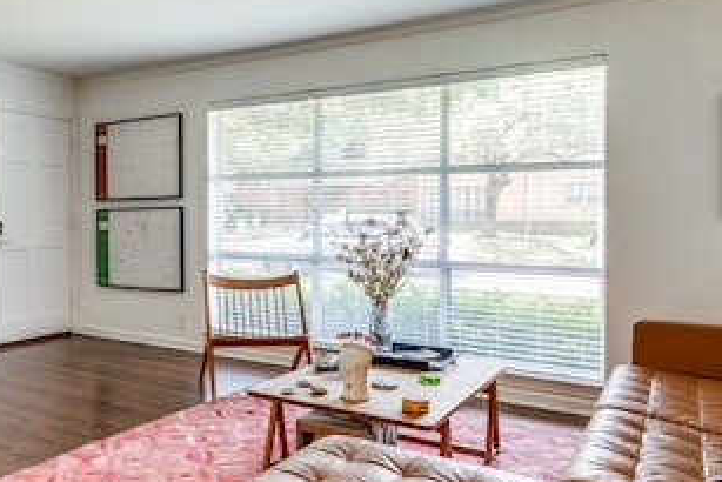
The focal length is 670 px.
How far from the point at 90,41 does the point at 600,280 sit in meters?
3.62

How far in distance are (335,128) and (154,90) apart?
168cm

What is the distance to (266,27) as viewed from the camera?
438cm

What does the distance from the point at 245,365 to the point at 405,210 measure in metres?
1.58

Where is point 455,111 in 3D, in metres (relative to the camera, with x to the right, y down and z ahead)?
(0.55, -0.82, 4.45)

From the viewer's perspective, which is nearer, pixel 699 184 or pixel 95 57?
pixel 699 184

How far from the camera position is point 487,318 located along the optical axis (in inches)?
173

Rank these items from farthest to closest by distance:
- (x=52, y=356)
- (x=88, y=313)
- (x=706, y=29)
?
(x=88, y=313)
(x=52, y=356)
(x=706, y=29)

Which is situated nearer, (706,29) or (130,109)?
(706,29)

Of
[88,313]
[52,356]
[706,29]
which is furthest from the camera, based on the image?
[88,313]

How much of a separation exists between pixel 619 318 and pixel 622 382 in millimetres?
1045

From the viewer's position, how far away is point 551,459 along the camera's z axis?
11.0 feet

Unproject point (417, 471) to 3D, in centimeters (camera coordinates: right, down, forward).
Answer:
(14, 64, 196)

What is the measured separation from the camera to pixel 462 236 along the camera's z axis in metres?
4.46

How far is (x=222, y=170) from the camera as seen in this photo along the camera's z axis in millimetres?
5187

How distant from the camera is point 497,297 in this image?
172 inches

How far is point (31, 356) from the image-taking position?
15.5 feet

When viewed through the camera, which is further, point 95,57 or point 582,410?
point 95,57

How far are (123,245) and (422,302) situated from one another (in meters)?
2.60

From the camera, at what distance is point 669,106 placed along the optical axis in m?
3.99

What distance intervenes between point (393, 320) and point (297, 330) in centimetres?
69

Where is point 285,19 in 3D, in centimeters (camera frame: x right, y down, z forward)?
(-50, -141, 425)

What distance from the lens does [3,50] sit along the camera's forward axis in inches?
179
